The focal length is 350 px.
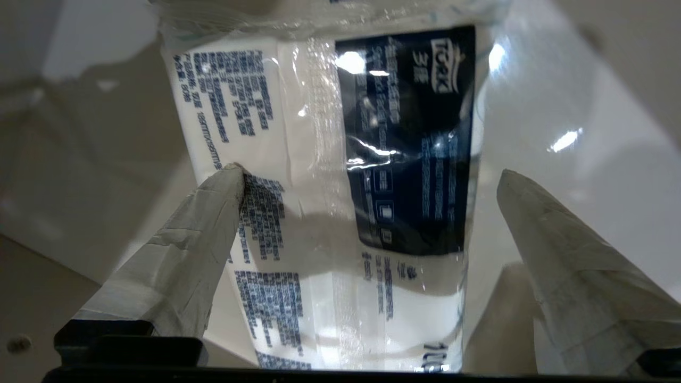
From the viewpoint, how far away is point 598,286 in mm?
77

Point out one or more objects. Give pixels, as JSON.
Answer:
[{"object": "pack", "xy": [319, 133]}]

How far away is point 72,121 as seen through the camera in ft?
0.485

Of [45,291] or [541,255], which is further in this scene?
[45,291]

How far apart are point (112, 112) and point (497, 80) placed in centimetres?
15.8

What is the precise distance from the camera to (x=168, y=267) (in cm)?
8.4

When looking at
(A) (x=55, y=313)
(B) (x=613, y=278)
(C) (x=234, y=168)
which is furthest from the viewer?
(A) (x=55, y=313)

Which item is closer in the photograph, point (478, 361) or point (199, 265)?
point (199, 265)

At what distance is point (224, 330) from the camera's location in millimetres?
211

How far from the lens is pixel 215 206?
0.108 meters

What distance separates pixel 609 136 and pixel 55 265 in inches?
10.93

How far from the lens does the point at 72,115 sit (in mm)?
146

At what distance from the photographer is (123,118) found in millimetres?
147

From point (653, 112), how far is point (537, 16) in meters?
0.062

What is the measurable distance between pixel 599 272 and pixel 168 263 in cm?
10.3

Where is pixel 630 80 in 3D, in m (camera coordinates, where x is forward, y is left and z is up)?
(0.130, -0.109, 0.044)

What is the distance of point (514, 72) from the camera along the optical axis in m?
0.131

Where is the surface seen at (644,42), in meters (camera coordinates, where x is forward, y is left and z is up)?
(0.123, -0.107, 0.055)
